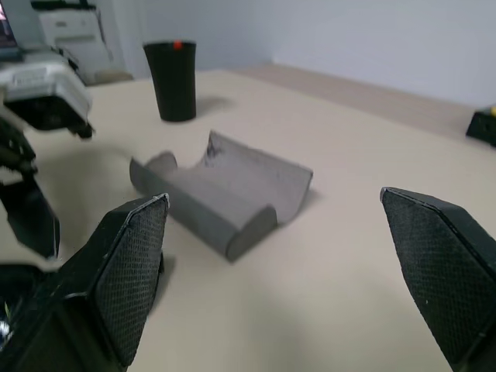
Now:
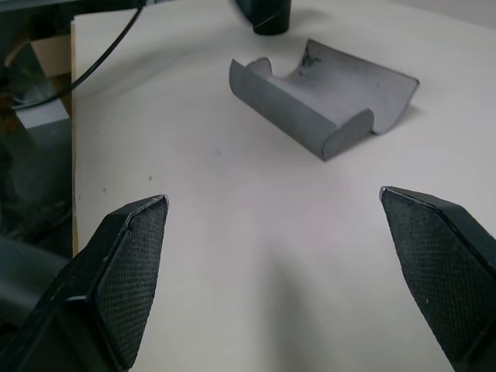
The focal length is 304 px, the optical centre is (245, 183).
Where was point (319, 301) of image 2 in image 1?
out of view
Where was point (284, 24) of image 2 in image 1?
[191, 111]
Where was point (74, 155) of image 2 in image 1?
out of view
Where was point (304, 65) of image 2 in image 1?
[209, 155]
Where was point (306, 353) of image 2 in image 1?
out of view
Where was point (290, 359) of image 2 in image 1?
out of view
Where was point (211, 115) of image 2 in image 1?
hidden
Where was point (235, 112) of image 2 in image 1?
hidden
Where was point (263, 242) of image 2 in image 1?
out of view
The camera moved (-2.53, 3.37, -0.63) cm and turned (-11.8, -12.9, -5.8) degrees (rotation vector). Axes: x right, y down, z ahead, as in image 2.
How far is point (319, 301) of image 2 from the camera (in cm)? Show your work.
Same point in image 1: out of view, so can't triangulate
Estimated depth ≈ 16.3 cm
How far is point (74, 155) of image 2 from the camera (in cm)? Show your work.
Same point in image 1: out of view, so can't triangulate
Estimated depth ≈ 28.9 cm
